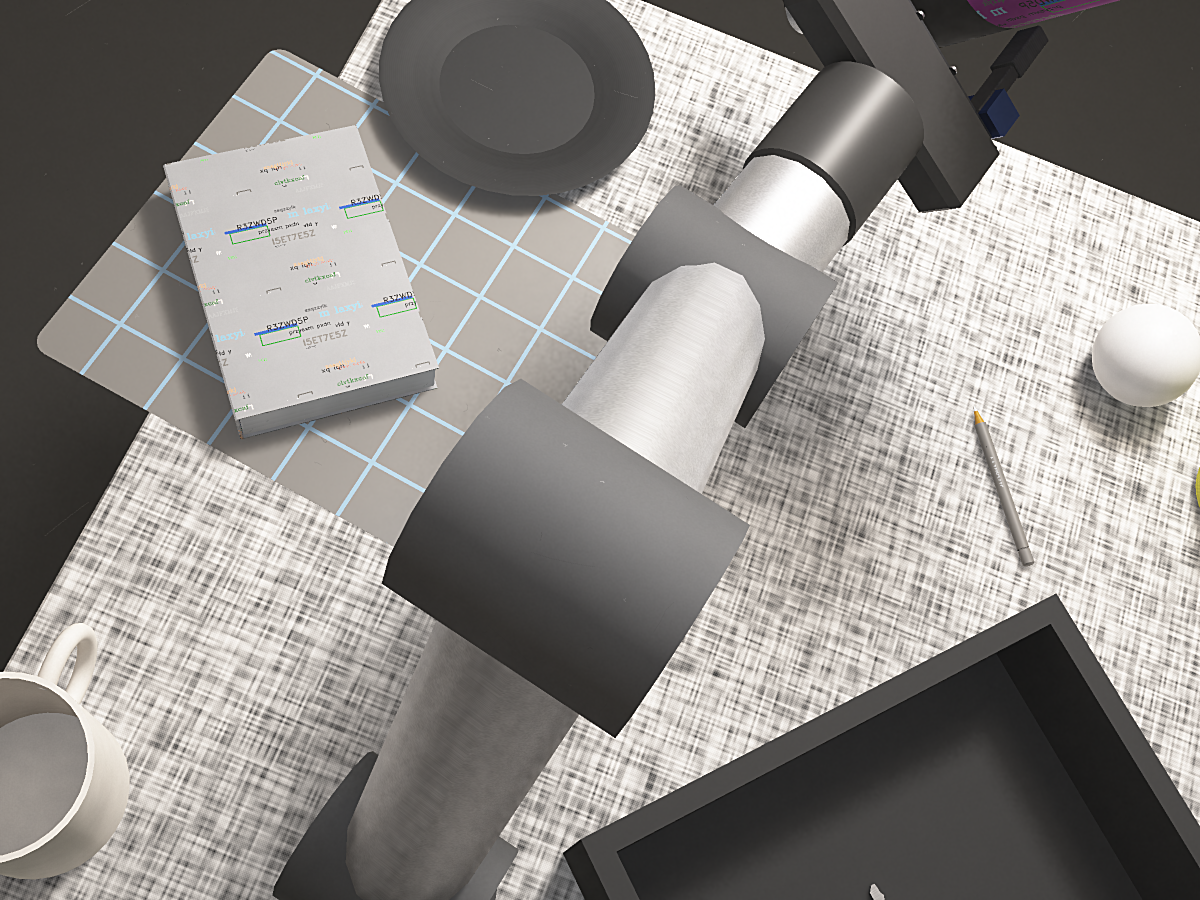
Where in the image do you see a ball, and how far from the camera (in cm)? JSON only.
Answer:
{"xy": [1147, 355], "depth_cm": 83.0}

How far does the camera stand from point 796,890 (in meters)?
0.73

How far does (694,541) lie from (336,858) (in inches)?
11.50

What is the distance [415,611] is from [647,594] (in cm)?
41.0

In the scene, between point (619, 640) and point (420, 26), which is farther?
point (420, 26)

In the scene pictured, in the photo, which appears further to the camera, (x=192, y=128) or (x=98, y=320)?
(x=192, y=128)

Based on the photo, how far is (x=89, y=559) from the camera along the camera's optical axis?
29.42 inches

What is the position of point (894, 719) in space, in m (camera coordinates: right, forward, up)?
(0.172, 0.778, -0.157)

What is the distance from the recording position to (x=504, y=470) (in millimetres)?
382

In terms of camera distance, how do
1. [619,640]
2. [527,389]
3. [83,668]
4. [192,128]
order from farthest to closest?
[192,128] → [83,668] → [527,389] → [619,640]

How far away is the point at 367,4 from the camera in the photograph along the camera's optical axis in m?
1.74

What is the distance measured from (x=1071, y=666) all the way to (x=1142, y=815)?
0.09 meters

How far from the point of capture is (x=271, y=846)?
2.314ft

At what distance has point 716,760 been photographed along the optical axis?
0.76 metres

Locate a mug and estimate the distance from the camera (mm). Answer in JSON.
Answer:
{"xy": [56, 766], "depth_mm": 701}

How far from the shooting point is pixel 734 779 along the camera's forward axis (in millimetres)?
679

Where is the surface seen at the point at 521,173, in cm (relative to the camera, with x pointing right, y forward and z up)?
(-5.1, 86.9, 18.0)

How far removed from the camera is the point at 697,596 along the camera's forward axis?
37.6 centimetres

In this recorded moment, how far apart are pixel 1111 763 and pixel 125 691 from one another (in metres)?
0.54
